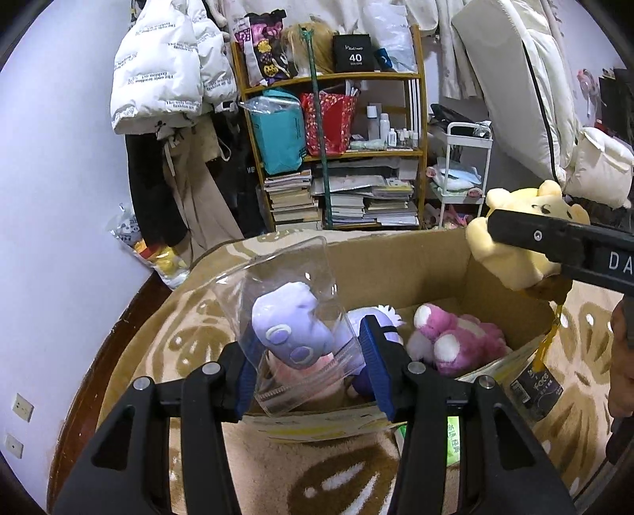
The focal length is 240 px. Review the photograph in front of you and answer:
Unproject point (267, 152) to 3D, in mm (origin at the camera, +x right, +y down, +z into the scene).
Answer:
(-176, -406, 865)

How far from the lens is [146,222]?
77.1 centimetres

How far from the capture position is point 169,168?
0.750 m

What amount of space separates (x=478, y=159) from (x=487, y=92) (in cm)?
45.5

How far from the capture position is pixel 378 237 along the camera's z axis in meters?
0.223

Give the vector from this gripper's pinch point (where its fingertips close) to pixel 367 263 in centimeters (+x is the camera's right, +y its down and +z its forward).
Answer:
(5.3, -3.0, 10.6)

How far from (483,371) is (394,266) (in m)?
0.148

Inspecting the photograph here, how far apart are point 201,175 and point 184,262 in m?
0.377

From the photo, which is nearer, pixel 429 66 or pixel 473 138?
pixel 473 138

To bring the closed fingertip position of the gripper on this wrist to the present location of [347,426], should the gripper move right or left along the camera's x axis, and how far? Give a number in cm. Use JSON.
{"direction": "right", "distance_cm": 2.4}

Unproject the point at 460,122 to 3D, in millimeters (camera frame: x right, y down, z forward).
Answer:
(497, -462, 625)

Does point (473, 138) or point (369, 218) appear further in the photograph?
point (369, 218)

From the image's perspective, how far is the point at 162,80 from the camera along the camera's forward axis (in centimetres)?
43.4

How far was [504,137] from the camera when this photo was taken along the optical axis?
0.703 metres

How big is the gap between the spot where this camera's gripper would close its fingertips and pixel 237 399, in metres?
0.070

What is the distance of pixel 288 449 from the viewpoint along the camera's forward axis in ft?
0.580

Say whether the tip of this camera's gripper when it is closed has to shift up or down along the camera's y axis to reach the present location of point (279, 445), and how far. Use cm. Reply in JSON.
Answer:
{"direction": "down", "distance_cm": 14.2}

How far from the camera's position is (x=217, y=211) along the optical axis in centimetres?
95.5

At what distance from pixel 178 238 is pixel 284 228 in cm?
46.8

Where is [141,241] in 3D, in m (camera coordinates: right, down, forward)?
(-0.704, -0.070, 0.818)

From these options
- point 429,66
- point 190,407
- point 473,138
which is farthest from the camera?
point 429,66

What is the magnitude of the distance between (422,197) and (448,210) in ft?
0.894

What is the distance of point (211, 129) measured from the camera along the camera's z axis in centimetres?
82.8

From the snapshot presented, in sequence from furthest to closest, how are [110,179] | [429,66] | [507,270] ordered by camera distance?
[429,66] > [110,179] > [507,270]

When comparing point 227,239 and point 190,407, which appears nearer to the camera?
point 190,407

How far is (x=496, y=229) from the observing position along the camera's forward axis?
11.0 centimetres
